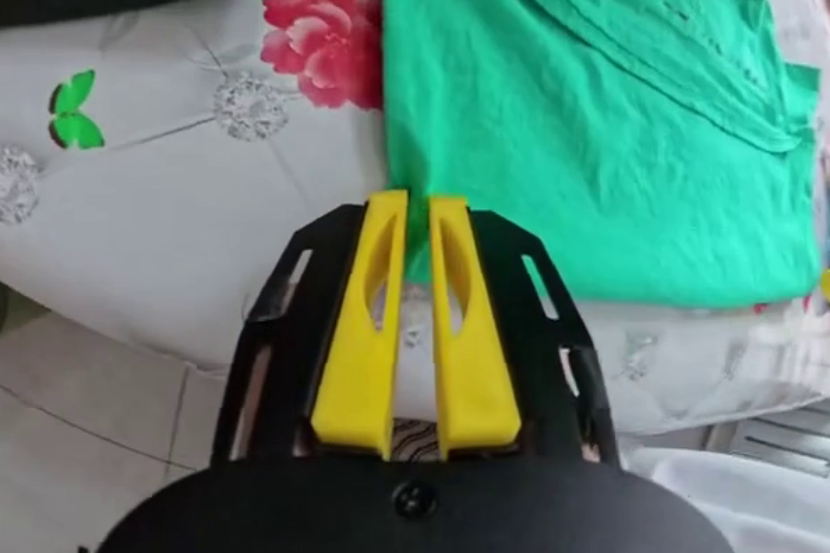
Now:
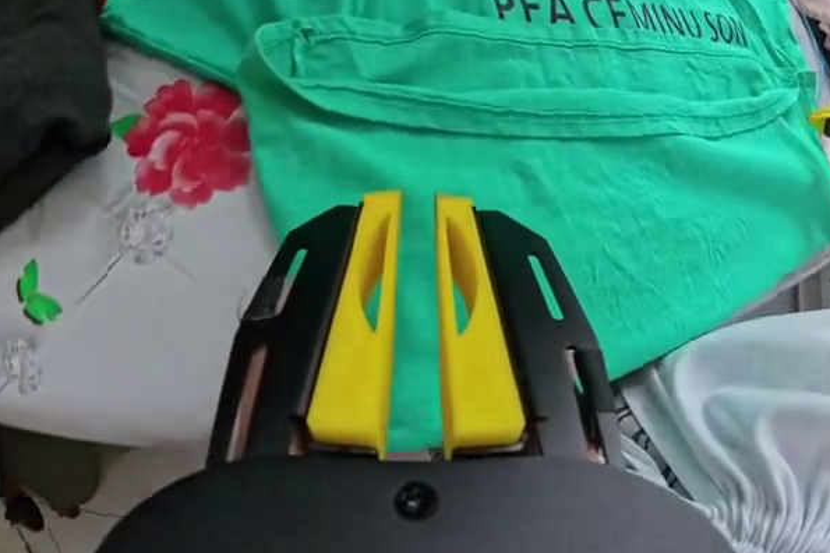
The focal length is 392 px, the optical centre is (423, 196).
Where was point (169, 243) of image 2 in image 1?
[278, 130]
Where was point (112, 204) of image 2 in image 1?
[223, 58]
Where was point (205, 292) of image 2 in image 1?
[295, 199]
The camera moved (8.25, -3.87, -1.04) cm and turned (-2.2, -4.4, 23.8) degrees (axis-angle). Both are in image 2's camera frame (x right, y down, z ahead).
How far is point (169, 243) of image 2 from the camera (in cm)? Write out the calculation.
Match in image 1: (278, 130)
Lens distortion: too large to triangulate
Depth by eye ≈ 20.4 cm
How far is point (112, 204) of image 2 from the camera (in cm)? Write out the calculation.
Match in image 1: (223, 58)
Lens distortion: too large to triangulate
Depth by eye ≈ 20.0 cm
